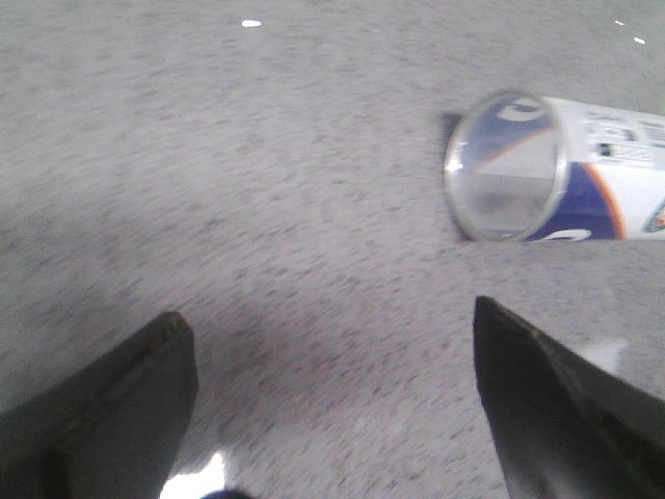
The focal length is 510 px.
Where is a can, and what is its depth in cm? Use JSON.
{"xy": [608, 194], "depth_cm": 23.5}
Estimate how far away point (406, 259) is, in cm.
25.9
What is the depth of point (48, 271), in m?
0.189
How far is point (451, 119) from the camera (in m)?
0.299
